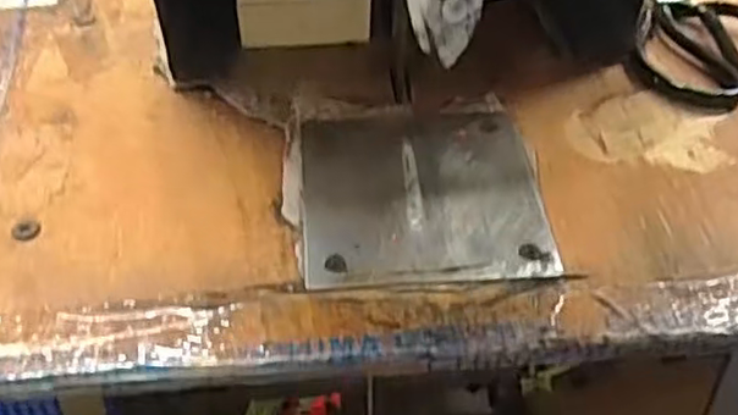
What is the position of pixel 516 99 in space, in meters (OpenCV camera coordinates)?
(0.091, -0.067, 0.507)

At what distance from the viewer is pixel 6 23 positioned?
22.54 inches

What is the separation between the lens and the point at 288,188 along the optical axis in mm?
447

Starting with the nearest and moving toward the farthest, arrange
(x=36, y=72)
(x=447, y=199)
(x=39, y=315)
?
(x=39, y=315), (x=447, y=199), (x=36, y=72)

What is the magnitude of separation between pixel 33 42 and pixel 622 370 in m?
0.948

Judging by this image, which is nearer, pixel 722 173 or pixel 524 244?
pixel 524 244

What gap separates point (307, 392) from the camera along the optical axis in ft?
3.858

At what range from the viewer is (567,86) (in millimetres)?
521

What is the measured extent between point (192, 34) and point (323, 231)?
197 mm

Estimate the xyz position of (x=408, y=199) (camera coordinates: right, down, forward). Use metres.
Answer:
(0.021, -0.004, 0.440)

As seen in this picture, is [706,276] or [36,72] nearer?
[706,276]

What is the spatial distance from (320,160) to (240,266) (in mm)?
87

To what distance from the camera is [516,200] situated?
44.0 cm

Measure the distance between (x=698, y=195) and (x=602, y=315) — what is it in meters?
0.108

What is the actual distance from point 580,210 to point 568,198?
0.033 feet

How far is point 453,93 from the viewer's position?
50.9 centimetres

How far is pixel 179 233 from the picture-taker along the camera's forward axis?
16.71 inches

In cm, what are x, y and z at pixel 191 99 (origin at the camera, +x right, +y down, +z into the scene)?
(-11.1, -6.8, 50.8)

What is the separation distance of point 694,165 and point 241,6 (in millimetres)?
293

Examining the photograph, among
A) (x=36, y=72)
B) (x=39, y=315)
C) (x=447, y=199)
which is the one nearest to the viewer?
(x=39, y=315)

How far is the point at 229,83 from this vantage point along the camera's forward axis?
0.516m

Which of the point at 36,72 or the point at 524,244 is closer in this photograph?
the point at 524,244

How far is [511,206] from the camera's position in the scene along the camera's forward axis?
0.437 meters
